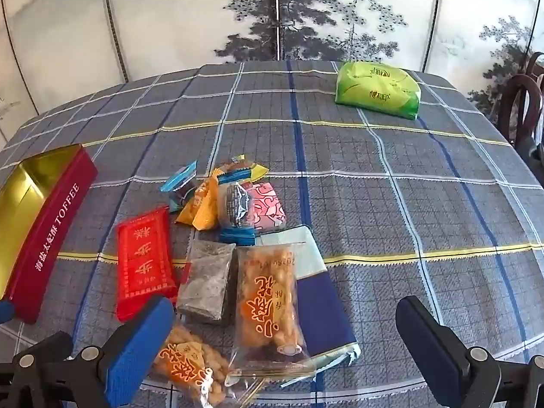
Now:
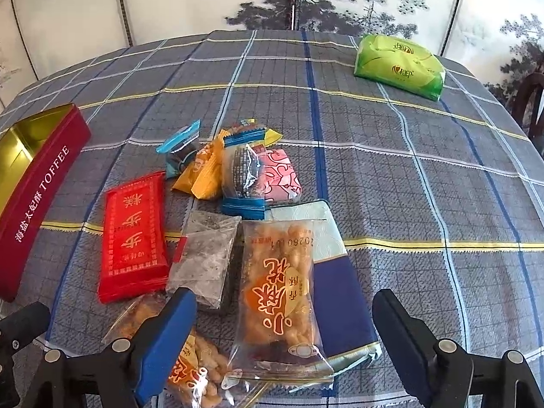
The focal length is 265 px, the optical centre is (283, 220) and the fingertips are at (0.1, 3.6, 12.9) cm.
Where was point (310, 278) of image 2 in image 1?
[292, 291]
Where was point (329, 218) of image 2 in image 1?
[310, 241]
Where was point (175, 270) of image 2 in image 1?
[183, 290]
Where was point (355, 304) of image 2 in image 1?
[334, 311]
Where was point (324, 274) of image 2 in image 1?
[306, 287]
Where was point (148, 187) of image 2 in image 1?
[155, 221]
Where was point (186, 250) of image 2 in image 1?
[191, 273]
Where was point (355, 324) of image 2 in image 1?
[334, 328]
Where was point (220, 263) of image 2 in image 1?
[219, 283]
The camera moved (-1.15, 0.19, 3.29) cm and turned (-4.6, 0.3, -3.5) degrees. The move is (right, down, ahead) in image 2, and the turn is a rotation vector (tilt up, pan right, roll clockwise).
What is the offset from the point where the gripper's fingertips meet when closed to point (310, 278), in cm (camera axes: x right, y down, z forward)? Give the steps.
Same point in image 1: (292, 291)
Lens distortion: small
Corrected for the turn = (292, 291) rotated by (4.6, -0.3, 3.5) degrees = (287, 269)
Parallax in x = 287 − 310 = -23 px
Pixels from centre = 287 − 283 = 4 px
Depth = (focal length × move right − pixels from centre × move ahead) / parallax = (265 × (-1.15) − 4 × 3.29) / (-23) = (-304.75 − 13.16) / (-23) = -317.91 / (-23) = 13.8 cm
Right of the camera = (x − centre x) × depth / focal length = (310 − 283) × 13.8 / 265 = 1.4 cm
Down from the camera = (y − centre y) × depth / focal length = (278 − 220) × 13.8 / 265 = 3.0 cm
Offset = (right, down, depth) − fingertips = (1.4, 3.0, 13.8) − (0.1, 3.6, 12.9) = (1.3, -0.6, 0.9) cm
Between the fingers? maybe
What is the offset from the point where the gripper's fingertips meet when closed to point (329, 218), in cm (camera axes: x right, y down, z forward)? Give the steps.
Same point in image 1: (310, 241)
Lens distortion: small
Corrected for the turn = (310, 241) rotated by (4.6, -0.3, 3.5) degrees = (308, 221)
Parallax in x = 308 − 329 = -21 px
Pixels from centre = 308 − 283 = 25 px
Depth = (focal length × move right − pixels from centre × move ahead) / parallax = (265 × (-1.15) − 25 × 3.29) / (-21) = (-304.75 − 82.25) / (-21) = -387 / (-21) = 18.4 cm
Right of the camera = (x − centre x) × depth / focal length = (329 − 283) × 18.4 / 265 = 3.2 cm
Down from the camera = (y − centre y) × depth / focal length = (218 − 220) × 18.4 / 265 = -0.1 cm
Offset = (right, down, depth) − fingertips = (3.2, -0.1, 18.4) − (0.1, 3.6, 12.9) = (3.1, -3.7, 5.5) cm
Between the fingers? no
